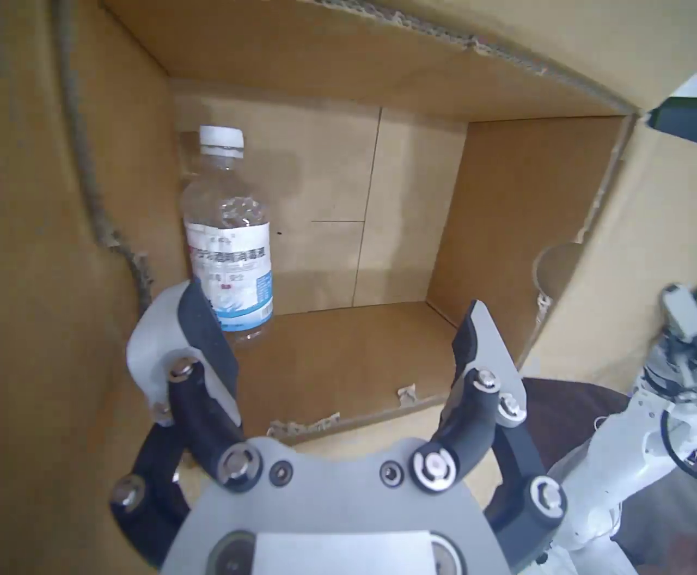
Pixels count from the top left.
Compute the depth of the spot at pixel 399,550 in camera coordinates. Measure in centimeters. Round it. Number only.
4

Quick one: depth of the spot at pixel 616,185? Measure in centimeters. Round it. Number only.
16

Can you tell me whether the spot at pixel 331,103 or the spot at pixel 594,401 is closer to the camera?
spot at pixel 331,103

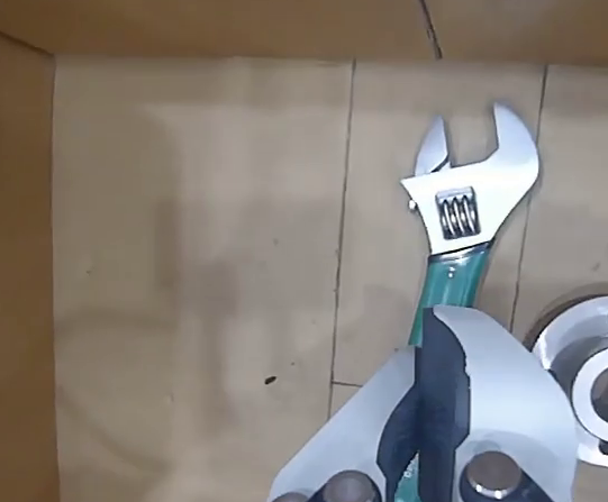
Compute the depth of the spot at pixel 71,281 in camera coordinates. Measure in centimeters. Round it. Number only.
23

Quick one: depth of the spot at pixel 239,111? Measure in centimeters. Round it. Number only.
21

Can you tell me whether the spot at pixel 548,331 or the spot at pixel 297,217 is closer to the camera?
spot at pixel 548,331

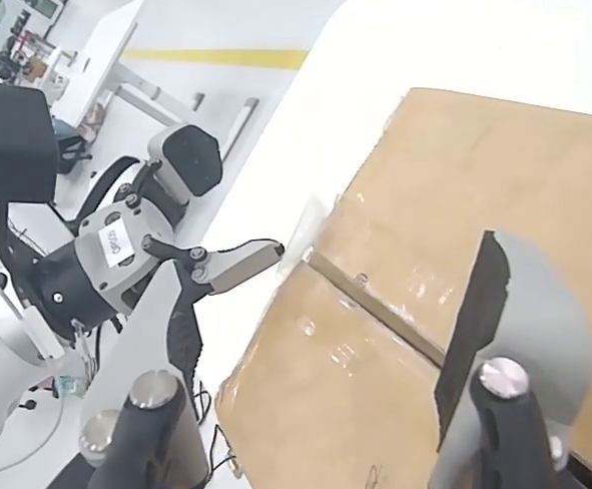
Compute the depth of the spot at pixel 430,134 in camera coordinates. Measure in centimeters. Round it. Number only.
26

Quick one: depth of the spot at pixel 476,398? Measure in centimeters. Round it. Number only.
8

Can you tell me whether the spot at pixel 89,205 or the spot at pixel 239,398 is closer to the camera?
spot at pixel 239,398

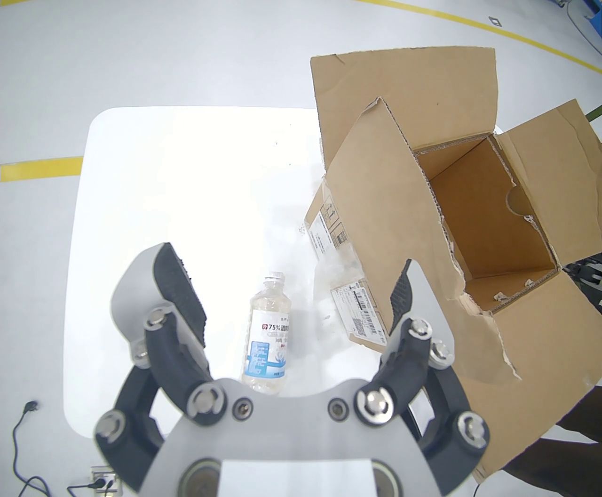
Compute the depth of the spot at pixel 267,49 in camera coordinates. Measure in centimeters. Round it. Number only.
134

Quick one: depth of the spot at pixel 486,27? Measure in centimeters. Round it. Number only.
187

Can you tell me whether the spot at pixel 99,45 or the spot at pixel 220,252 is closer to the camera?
spot at pixel 220,252

